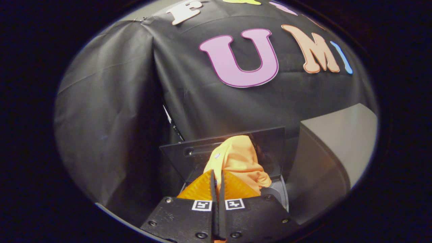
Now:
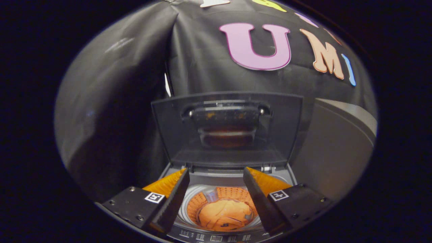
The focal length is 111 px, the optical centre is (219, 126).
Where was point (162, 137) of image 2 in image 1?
[175, 168]
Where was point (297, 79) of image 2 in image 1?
[290, 87]
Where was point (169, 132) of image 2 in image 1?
[180, 165]
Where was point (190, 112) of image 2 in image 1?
[190, 153]
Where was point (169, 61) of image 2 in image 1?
[163, 95]
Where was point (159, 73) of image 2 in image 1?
[158, 110]
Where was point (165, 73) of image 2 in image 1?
[163, 105]
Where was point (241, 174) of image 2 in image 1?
hidden
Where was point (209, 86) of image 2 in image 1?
[207, 112]
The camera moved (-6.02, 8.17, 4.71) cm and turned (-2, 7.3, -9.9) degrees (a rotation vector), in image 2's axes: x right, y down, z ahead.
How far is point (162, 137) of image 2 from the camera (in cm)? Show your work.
Same point in image 1: (175, 168)
Lens distortion: too large to triangulate
Depth by eye: about 24.5 cm
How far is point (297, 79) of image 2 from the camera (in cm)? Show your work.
Same point in image 1: (290, 87)
Lens distortion: too large to triangulate
Depth by eye: about 33.5 cm
